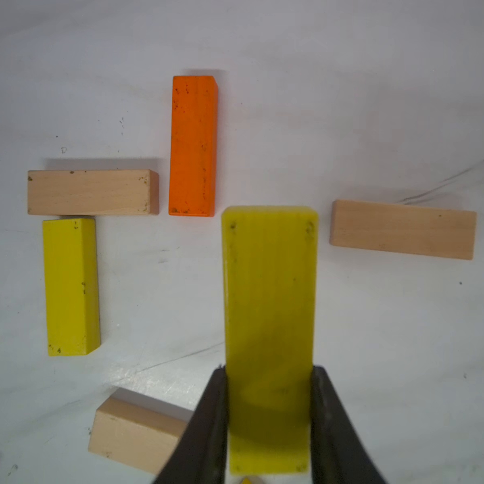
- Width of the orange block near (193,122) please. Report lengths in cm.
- 3.0cm
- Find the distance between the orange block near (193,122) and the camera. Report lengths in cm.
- 18.2cm
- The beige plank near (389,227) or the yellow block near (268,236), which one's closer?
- The yellow block
